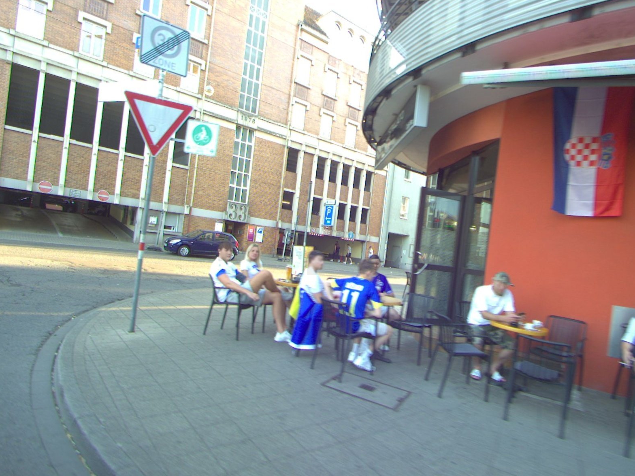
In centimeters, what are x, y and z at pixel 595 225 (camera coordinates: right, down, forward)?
(349, -15, 485)

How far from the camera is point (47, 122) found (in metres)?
31.3

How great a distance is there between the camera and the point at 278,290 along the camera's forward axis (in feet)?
18.4

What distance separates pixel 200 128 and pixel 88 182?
20491 millimetres

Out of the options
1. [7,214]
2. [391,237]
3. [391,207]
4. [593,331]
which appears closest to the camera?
[593,331]

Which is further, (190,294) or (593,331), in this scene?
(190,294)

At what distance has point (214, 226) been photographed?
2668cm

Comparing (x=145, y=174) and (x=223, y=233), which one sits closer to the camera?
(x=145, y=174)

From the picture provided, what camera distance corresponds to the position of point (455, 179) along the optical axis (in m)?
7.99

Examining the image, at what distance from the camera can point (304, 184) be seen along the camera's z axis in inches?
1220

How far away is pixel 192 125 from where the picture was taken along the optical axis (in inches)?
208

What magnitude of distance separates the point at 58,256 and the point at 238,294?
10.6 metres

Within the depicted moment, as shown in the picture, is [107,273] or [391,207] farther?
[391,207]

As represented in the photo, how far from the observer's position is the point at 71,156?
72.3 feet

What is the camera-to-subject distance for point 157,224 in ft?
81.5

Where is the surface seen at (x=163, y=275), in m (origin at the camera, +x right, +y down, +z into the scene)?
(-4.39, 1.05, 11.58)

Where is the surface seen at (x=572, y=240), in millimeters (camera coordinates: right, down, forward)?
(3308, 30, 5029)

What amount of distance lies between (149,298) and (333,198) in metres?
25.6

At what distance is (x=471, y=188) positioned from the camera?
6816 millimetres

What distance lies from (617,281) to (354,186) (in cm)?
3502

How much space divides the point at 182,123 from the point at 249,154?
23.4 meters

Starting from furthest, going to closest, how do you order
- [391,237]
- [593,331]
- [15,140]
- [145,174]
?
1. [391,237]
2. [145,174]
3. [15,140]
4. [593,331]

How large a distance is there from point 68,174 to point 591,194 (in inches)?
948
